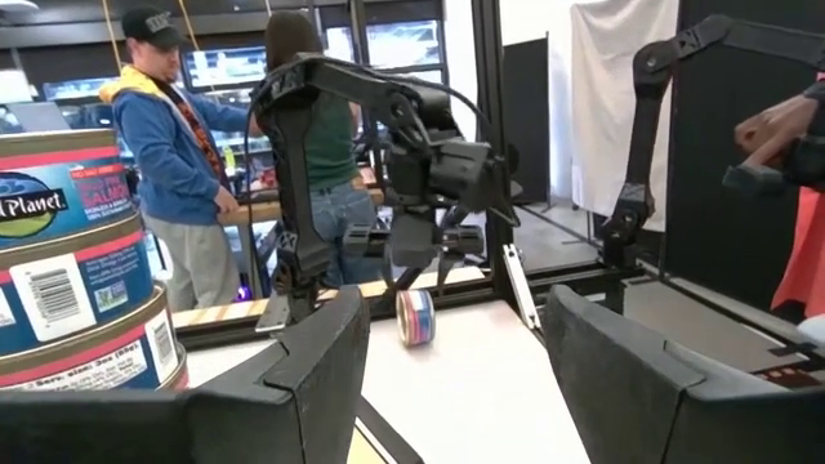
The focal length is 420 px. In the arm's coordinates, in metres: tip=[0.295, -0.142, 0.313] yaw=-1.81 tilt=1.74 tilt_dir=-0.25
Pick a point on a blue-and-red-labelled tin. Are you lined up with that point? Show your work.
Blue-and-red-labelled tin: at (75, 279)
Going straight down, the gripper lands: below the picture
Gap right in the picture ≈ -0.153 m
Gap up in the picture ≈ 0.062 m
Picture right, in the arm's axes = (cos(yaw), sin(yaw)) = (cos(-1.81), sin(-1.81)) = (-0.237, -0.972)
Picture up, in the arm's axes = (-sin(yaw), cos(yaw)) = (0.972, -0.237)
Move = gap right · picture right + gap up · picture up = -0.153 · (-0.237, -0.972) + 0.062 · (0.972, -0.237) = (0.097, 0.134) m
New position = tip + move = (0.295, -0.142) + (0.097, 0.134) = (0.392, -0.008) m
Length of the move = √(0.097² + 0.134²) = 0.165 m
Lined up (within 0.02 m)? 0.165 ≥ 0.02, so no
